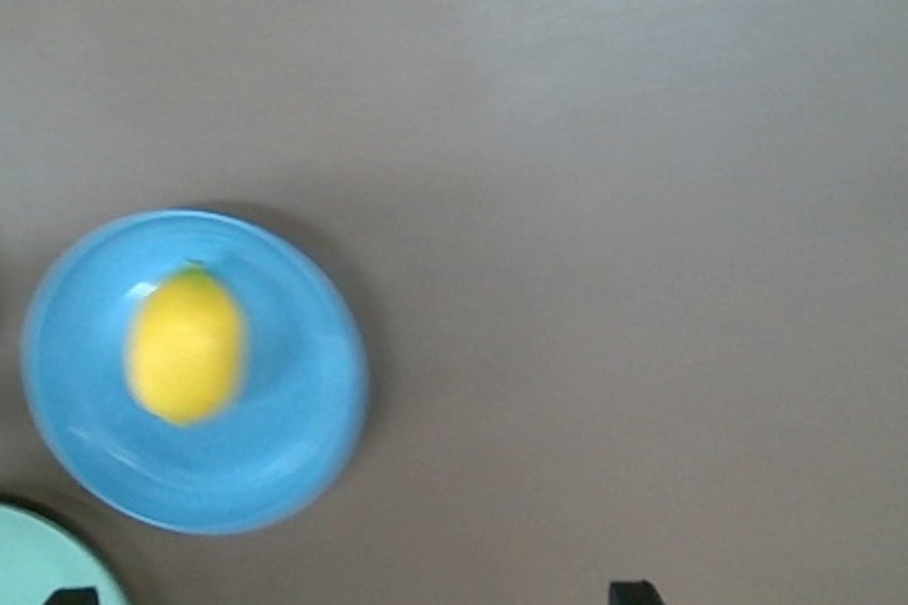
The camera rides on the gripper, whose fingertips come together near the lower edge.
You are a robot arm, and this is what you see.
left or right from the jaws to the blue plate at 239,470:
Left
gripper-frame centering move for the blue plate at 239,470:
Left: 0.09 metres / down: 0.10 metres
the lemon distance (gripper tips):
0.32 metres
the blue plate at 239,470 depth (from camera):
0.53 metres
